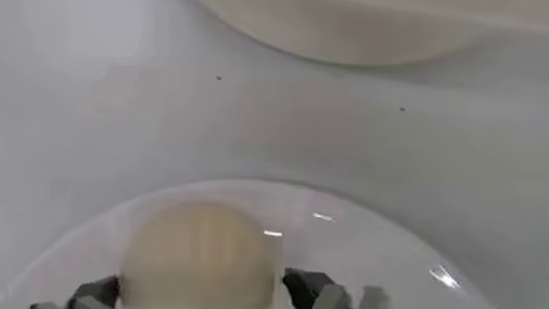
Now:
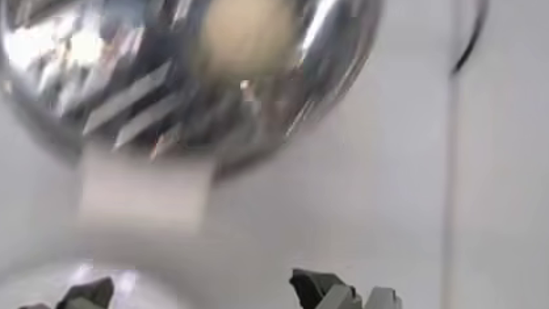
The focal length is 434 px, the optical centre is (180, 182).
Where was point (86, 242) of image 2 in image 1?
[246, 153]
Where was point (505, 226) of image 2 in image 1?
out of view
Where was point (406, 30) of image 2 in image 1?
out of view
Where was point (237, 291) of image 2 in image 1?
[532, 247]
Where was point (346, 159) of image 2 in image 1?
out of view
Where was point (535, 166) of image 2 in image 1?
out of view
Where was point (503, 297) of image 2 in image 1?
out of view
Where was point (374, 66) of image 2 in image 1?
out of view
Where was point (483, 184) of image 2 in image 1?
out of view
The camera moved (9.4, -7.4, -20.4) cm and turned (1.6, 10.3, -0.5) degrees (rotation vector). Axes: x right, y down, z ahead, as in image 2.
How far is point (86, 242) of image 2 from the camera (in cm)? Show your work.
Match in image 1: (246, 153)
Lens distortion: small
Without the rotation = (246, 153) rotated by (-1.6, -10.3, 0.5) degrees = (168, 166)
Parallax in x = 168 − 86 = 82 px
Pixels from centre = 168 − 180 = -12 px
Depth = (focal length × move right − pixels from centre × move ahead) / parallax = (434 × 9.4 − (-12) × (-20.4)) / 82 = (4079.6 − 244.8) / 82 = 3834.8 / 82 = 46.8 cm
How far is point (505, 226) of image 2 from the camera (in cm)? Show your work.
Match in image 1: out of view, so can't triangulate
Depth ≈ 50.7 cm
